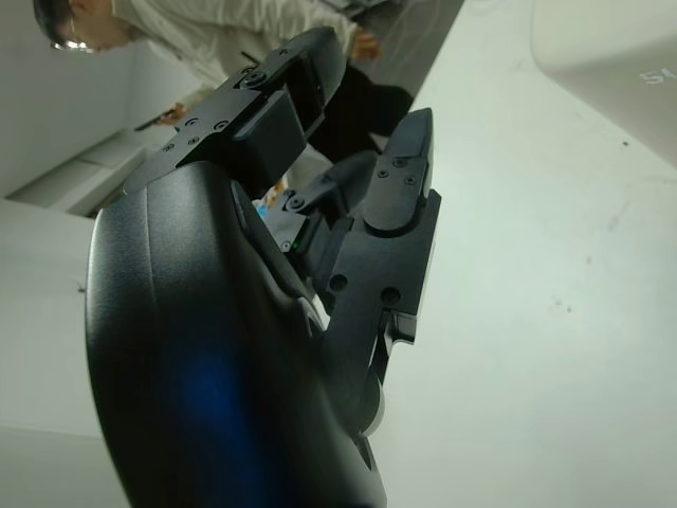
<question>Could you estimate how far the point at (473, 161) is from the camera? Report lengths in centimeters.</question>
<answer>34 cm</answer>
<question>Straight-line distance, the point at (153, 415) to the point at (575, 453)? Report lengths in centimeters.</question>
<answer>25 cm</answer>
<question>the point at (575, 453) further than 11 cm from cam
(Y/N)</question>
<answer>Y</answer>
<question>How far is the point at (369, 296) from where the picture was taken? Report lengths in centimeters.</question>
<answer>7 cm</answer>
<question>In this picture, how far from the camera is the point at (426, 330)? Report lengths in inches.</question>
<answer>13 in</answer>
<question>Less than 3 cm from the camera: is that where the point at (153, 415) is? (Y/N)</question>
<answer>N</answer>
